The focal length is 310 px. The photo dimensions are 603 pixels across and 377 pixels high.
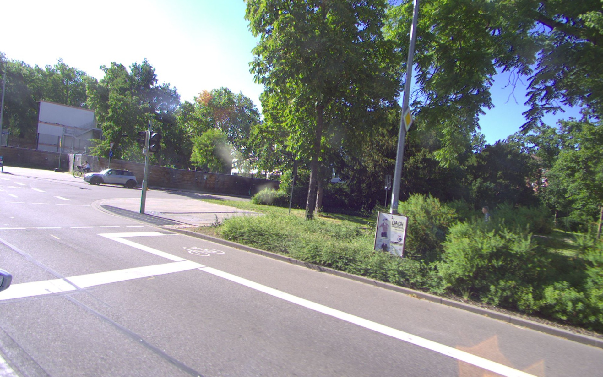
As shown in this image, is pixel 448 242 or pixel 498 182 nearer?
pixel 448 242

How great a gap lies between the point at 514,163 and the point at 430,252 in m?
35.3

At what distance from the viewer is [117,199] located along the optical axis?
16546 mm

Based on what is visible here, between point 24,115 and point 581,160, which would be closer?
point 581,160

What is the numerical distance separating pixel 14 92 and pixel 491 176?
70354 millimetres

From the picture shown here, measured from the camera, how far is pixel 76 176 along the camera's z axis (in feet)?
96.2

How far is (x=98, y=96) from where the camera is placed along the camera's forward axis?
63.9m

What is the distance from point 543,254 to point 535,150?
72.7 meters

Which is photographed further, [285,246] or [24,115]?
[24,115]

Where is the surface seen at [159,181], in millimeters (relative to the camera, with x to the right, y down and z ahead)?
(-15706, -1606, 34032)

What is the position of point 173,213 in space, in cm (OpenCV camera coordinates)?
(-555, 67, 1330)

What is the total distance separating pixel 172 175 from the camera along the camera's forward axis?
34630 mm

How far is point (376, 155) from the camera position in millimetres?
23337

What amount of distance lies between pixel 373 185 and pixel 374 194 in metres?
1.42

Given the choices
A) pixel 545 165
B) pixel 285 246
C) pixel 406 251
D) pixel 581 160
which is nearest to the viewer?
pixel 406 251

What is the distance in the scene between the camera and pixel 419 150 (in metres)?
23.0

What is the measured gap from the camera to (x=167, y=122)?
53.8 meters

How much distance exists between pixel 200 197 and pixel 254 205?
695cm

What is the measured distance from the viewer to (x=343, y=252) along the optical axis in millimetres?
6951

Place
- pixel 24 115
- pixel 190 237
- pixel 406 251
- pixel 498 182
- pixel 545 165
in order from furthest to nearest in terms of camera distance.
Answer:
pixel 545 165, pixel 24 115, pixel 498 182, pixel 190 237, pixel 406 251

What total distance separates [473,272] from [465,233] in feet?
2.33

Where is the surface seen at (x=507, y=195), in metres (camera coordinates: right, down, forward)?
(22.62, -0.10, 34.27)

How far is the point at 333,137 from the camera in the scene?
10073 mm
